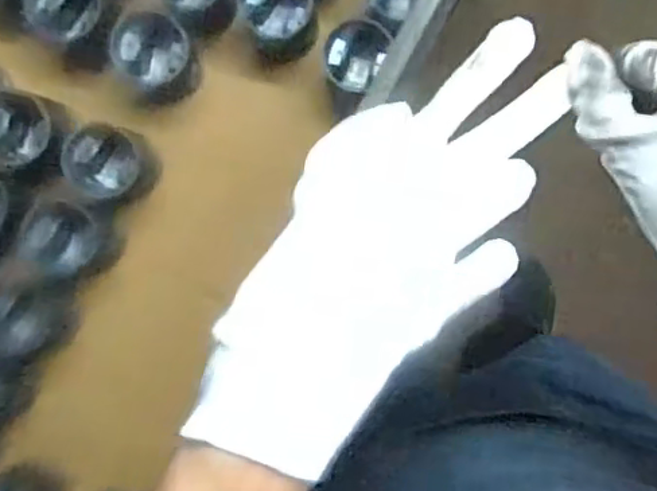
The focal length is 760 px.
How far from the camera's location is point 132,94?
1072 mm

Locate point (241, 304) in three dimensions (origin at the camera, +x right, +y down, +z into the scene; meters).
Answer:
(-0.036, 0.026, 0.338)

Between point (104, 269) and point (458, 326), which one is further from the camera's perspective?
point (104, 269)

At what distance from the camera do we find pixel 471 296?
368 mm

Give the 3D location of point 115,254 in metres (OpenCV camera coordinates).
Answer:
(-0.287, 0.015, 1.095)

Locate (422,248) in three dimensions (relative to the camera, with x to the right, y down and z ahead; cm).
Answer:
(4.6, 0.2, 36.5)

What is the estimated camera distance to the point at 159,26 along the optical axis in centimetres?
99.1

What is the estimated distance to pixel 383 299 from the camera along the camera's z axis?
1.186 ft

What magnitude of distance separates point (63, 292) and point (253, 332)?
76.7 centimetres

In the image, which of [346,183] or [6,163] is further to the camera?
[6,163]

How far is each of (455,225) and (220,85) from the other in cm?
76.5

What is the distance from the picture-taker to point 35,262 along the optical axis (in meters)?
1.016

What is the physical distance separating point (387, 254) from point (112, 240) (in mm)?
781

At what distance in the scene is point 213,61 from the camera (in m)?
1.065

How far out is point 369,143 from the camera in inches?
13.86

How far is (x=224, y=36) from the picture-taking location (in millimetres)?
1059

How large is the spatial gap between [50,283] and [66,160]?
0.160 metres

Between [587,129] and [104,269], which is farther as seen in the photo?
[104,269]

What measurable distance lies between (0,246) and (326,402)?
78.2 cm

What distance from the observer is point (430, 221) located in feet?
1.196

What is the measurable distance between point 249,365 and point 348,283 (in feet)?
0.191
